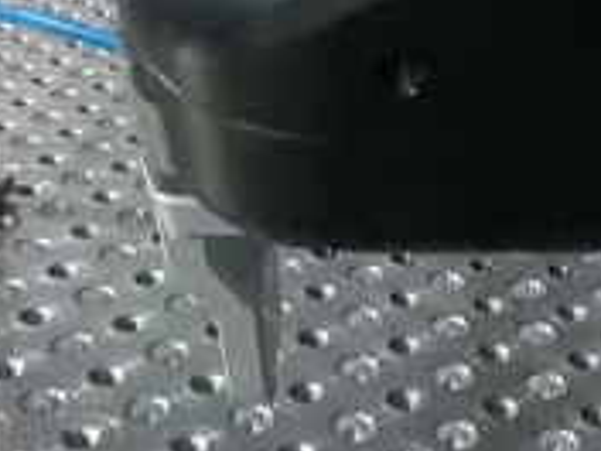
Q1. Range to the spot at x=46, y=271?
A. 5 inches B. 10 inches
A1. B

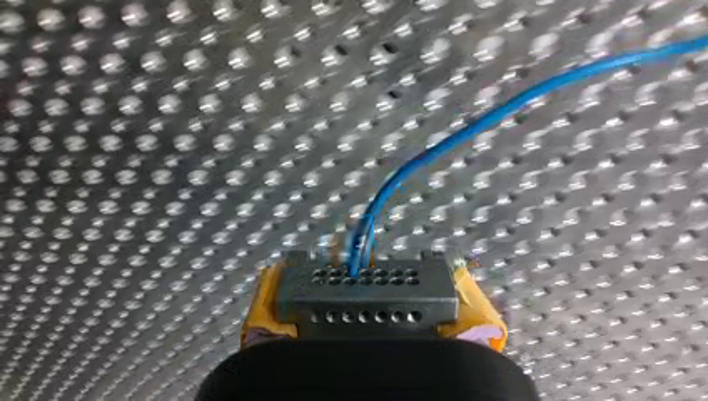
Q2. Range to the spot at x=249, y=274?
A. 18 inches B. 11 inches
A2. B

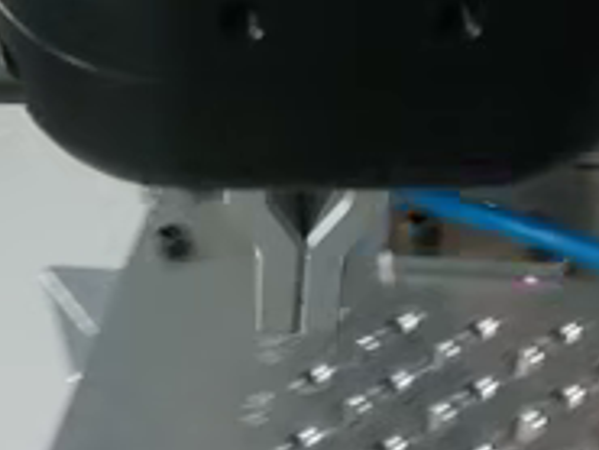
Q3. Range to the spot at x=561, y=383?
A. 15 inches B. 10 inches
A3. B

